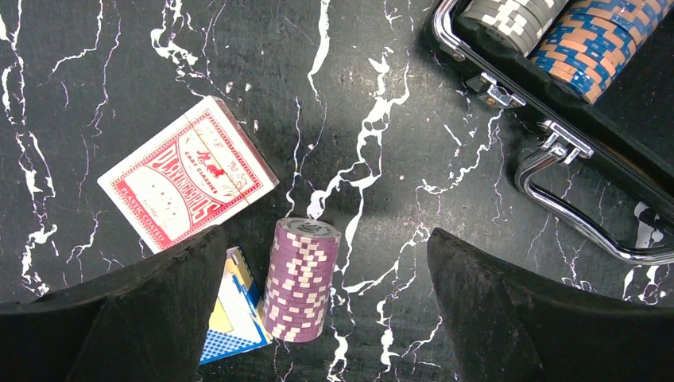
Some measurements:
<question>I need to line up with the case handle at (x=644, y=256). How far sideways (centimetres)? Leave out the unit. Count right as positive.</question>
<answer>20.4</answer>
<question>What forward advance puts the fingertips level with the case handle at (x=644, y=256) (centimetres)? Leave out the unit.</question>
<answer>2.7</answer>
